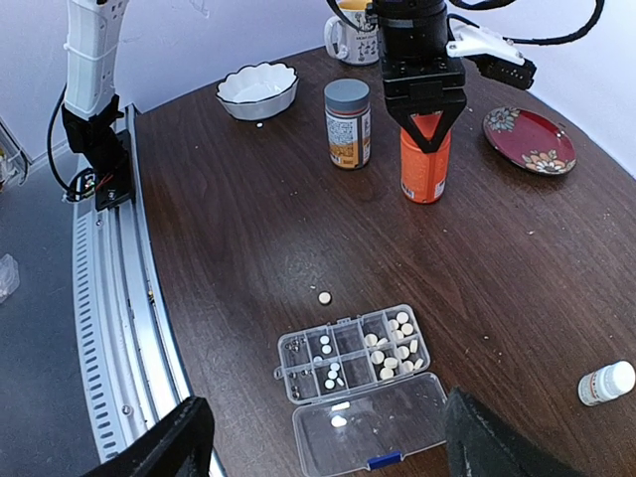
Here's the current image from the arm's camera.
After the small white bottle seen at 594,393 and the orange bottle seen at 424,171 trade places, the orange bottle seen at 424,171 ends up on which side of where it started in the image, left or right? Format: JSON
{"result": "right"}

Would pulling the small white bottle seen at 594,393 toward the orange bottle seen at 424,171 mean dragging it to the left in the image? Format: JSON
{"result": "yes"}

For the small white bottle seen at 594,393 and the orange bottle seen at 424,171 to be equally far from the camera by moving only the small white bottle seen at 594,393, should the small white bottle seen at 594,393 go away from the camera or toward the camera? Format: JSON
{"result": "away from the camera"}

